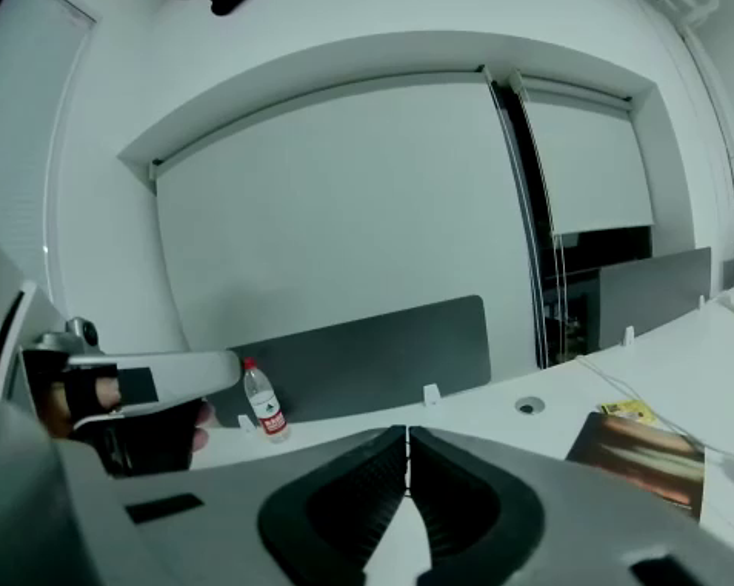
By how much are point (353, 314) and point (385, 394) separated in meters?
0.265

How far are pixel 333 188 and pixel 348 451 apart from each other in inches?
27.78

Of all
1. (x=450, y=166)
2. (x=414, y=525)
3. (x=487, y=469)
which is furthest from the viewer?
(x=450, y=166)

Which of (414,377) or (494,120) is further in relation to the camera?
(494,120)

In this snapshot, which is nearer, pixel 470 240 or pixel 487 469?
pixel 487 469

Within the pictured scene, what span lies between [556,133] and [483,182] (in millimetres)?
436

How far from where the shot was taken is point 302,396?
1.821ft

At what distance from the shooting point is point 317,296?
2.320 feet

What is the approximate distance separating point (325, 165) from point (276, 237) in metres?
0.262

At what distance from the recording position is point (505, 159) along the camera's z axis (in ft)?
1.970

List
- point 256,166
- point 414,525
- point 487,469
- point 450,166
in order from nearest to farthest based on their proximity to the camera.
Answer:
point 487,469 → point 414,525 → point 450,166 → point 256,166

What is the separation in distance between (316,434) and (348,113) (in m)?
0.918

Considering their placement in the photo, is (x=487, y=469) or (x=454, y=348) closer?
(x=487, y=469)

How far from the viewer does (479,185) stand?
24.42 inches

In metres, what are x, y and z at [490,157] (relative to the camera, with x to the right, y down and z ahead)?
(0.366, -0.435, 0.606)

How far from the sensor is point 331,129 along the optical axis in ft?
2.140

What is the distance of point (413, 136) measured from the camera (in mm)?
628

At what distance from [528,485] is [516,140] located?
97.0cm

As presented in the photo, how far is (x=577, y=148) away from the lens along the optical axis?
59.4cm

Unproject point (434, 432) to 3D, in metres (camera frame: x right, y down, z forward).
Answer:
(0.028, 0.061, 0.087)

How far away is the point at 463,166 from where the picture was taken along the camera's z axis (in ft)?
2.035

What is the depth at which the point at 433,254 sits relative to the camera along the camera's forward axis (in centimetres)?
65.7

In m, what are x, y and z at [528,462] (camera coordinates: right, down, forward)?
(0.052, 0.056, 0.053)
